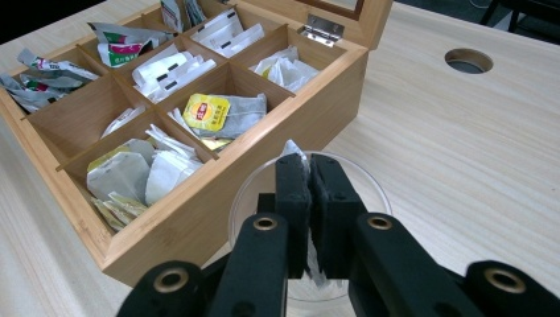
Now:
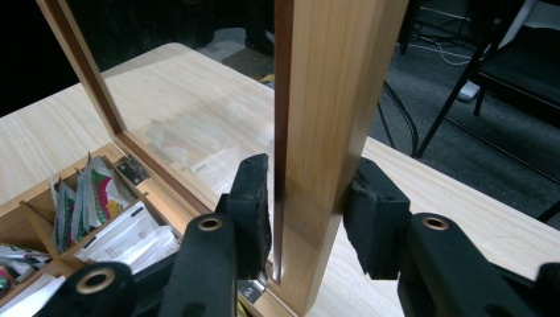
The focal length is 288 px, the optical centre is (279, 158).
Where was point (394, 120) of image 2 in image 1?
hidden
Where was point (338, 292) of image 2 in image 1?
[387, 90]
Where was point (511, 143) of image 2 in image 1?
hidden
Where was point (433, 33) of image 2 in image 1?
out of view
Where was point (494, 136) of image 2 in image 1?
hidden
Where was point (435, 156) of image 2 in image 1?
hidden
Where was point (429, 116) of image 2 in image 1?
hidden
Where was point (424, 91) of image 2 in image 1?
hidden
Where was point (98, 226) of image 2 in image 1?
[204, 20]
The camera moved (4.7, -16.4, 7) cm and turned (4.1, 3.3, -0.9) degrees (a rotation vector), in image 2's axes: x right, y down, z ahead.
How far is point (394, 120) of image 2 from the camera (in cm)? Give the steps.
In image 1: hidden, so can't triangulate
Depth by eye ≈ 132.6 cm
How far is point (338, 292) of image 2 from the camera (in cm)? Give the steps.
In image 1: (387, 90)
Lens distortion: small
Without the rotation = (387, 90) rotated by (-4.1, -3.3, 0.9) degrees = (368, 114)
Disparity in y = 114 - 292 = -178 px
Pixels from centre = 114 - 158 = -44 px
Depth = (focal length · move down - pixels from centre · move ahead) / disparity = (288 · (-16.4) - (-44) · 7) / (-178) = (-4723.2 - (-308)) / (-178) = -4415.2 / (-178) = 24.8 cm
